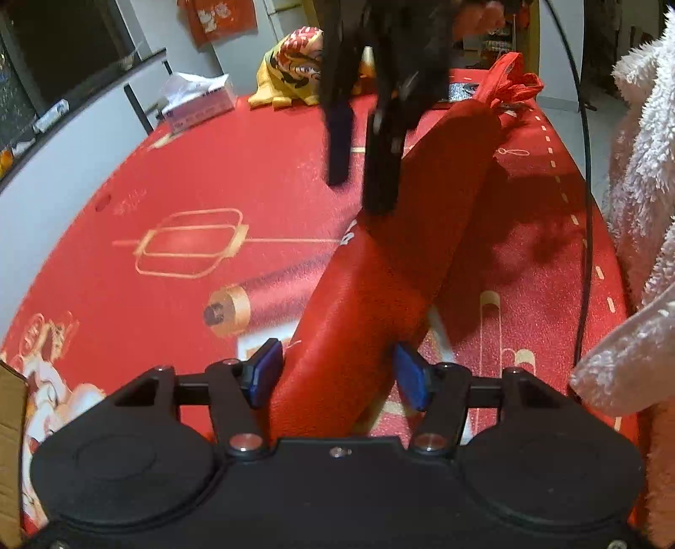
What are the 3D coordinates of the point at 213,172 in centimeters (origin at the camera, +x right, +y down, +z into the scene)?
(-16.2, -14.3, 36.8)

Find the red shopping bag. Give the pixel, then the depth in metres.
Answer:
(379, 270), 0.154 metres

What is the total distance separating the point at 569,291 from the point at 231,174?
14.20 inches

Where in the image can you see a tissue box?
(198, 101)

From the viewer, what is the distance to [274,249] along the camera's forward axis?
0.254 m

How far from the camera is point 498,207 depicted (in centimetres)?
22.5

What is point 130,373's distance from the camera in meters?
0.211

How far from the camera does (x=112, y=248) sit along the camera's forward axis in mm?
329

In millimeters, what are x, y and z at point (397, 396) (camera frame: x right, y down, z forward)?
(31, 61, 163)

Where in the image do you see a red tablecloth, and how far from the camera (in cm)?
[190, 178], 37.7 cm

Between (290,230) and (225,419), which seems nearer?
(225,419)

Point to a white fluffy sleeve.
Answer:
(633, 253)

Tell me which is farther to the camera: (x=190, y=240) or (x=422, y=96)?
(x=190, y=240)

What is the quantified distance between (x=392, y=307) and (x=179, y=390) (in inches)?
4.13

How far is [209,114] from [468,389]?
0.626m

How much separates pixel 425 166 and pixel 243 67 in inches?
73.75

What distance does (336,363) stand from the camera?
0.474ft

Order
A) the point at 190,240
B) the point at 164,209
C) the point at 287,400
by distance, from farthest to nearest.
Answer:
the point at 164,209 → the point at 190,240 → the point at 287,400

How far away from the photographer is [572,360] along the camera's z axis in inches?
5.80

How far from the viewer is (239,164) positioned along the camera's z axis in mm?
360

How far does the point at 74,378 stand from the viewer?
8.66 inches

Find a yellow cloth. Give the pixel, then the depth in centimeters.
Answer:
[291,68], 39.4 centimeters
